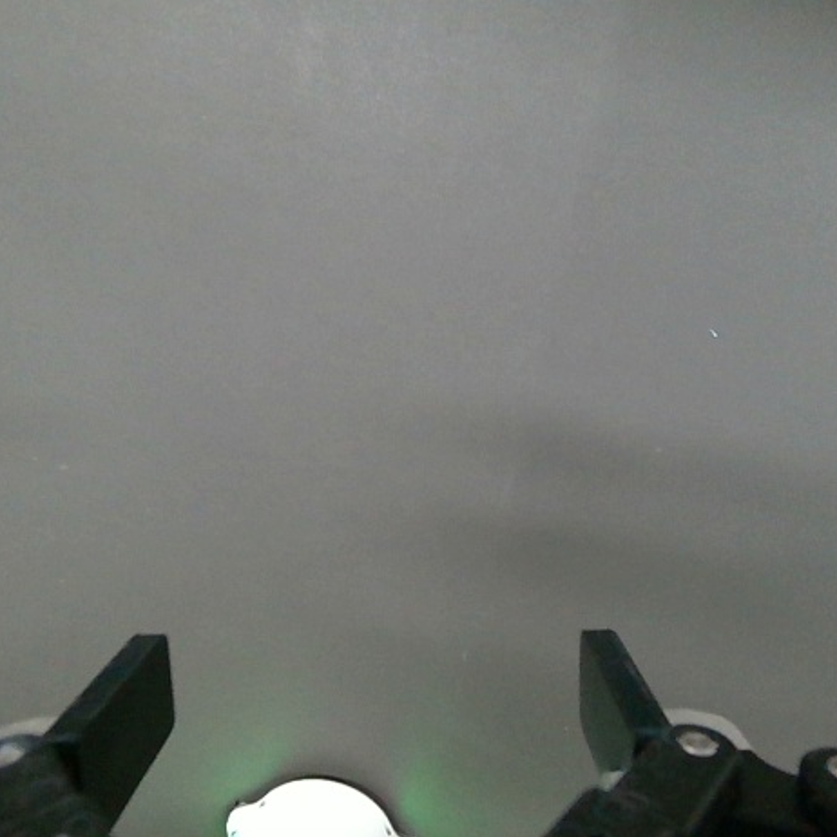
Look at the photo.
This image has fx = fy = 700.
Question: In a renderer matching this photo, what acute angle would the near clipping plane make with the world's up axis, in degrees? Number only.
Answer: 74

